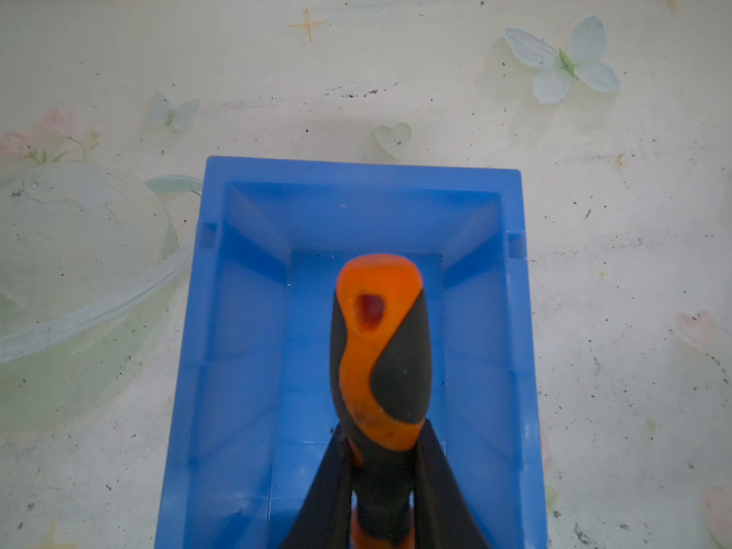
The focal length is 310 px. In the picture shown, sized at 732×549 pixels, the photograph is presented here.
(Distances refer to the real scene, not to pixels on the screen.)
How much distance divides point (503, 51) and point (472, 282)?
0.242 metres

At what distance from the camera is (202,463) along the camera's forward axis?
13.7 cm

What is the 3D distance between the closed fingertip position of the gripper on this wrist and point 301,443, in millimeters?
159

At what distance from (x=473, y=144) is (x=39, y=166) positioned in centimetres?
37.1

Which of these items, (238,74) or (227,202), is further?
(238,74)

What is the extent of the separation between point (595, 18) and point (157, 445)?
0.529 meters

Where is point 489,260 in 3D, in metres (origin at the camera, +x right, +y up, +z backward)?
(0.065, 0.007, -0.159)

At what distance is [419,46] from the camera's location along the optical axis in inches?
11.34

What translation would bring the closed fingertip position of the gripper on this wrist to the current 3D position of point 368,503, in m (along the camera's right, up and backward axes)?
(-0.005, -0.007, 0.014)

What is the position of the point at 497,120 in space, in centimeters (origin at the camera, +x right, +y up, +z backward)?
(12.3, 13.4, -27.5)

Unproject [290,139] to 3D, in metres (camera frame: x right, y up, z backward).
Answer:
(-0.066, 0.111, -0.273)

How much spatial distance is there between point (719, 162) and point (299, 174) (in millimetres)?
385

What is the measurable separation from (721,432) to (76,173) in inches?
21.99

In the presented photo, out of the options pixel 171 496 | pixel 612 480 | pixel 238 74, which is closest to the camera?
pixel 171 496

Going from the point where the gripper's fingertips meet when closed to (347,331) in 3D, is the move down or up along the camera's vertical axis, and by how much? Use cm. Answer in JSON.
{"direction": "up", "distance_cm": 3.6}

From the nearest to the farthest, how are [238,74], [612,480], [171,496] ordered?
1. [171,496]
2. [612,480]
3. [238,74]

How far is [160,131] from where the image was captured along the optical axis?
276mm

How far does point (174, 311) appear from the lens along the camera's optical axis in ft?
0.826

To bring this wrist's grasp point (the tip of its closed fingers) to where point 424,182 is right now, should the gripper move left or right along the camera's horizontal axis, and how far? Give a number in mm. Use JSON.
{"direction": "right", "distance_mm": 23}

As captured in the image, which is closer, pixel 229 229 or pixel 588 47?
pixel 229 229

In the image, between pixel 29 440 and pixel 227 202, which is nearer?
pixel 227 202

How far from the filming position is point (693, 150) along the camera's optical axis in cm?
26.7

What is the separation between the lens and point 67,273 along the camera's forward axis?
0.257m

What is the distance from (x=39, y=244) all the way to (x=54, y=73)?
14.9cm

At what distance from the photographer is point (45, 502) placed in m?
0.232

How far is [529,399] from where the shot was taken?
13.1 cm

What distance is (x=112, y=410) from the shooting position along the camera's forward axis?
0.241 metres
